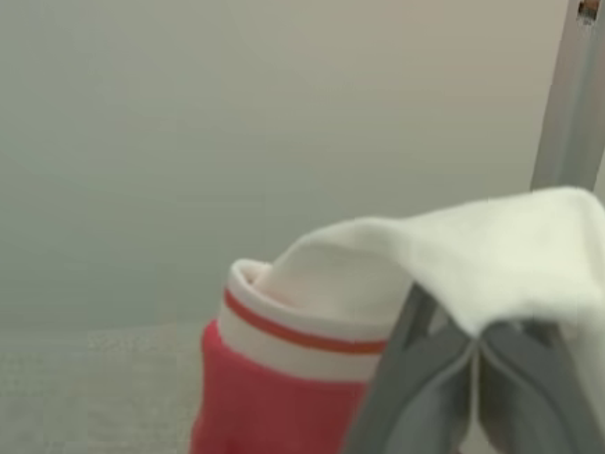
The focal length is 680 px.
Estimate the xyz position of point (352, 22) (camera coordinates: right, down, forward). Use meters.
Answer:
(0.041, -0.165, 0.548)

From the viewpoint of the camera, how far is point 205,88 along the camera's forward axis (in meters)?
0.56

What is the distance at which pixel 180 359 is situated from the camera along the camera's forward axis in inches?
13.43

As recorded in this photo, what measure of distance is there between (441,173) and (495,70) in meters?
0.11

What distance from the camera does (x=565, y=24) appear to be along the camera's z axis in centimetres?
56.5

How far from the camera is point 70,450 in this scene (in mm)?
285

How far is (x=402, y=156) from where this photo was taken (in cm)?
61.2

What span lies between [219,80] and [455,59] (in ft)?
0.65

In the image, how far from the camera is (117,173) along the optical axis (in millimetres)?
594

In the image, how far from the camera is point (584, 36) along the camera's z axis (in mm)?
574

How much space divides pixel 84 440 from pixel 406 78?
396mm

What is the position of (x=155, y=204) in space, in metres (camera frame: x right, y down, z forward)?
(-0.121, -0.020, 0.612)

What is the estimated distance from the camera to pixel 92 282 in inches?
25.32

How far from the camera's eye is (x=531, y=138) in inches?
24.19

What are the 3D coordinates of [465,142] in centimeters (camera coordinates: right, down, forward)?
(15.0, -7.8, 61.0)

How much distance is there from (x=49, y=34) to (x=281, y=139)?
0.19 m
